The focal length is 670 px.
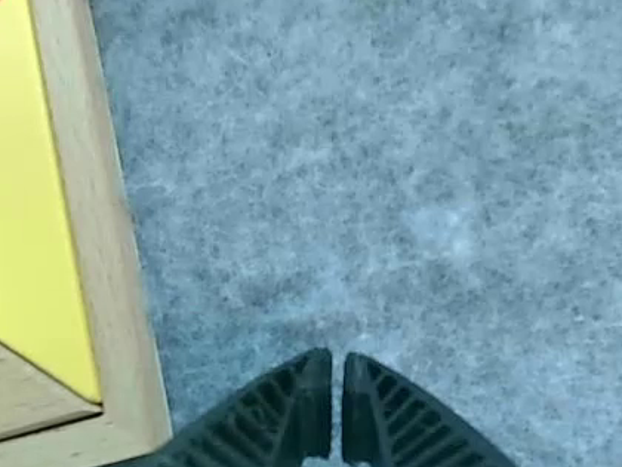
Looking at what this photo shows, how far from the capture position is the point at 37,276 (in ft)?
0.471

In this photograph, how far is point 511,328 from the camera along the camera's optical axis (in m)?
0.133

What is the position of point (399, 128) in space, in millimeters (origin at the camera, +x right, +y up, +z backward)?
(19, 23, -144)

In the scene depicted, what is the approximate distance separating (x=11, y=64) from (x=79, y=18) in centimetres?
1.8

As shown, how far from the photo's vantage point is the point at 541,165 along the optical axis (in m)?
0.137

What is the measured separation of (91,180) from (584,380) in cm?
11.0

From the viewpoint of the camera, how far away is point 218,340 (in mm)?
145

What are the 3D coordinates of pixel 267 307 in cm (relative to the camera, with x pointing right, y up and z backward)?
(-0.9, -1.6, -14.4)

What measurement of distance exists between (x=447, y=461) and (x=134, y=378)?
0.070 m

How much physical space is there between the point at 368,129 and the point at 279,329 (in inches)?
1.86

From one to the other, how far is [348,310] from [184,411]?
0.041m

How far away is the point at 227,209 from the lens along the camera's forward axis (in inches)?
5.87

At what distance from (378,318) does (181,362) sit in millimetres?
43

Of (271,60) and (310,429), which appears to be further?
(271,60)

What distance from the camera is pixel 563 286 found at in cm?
13.2

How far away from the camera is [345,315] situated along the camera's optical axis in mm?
140

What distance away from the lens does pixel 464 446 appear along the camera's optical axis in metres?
0.097

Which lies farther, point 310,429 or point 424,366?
point 424,366

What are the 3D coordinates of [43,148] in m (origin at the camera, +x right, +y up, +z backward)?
(-0.056, 0.018, -0.148)

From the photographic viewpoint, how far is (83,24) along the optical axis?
6.17 inches
